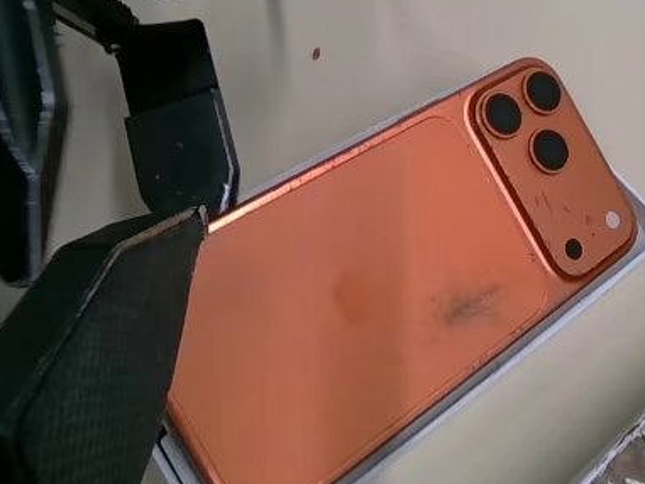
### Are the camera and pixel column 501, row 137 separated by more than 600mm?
No

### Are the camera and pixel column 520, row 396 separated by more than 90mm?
Yes

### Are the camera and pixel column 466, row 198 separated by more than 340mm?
No

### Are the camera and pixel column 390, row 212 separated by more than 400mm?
No

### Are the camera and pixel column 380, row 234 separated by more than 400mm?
No

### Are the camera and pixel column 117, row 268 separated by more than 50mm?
Yes

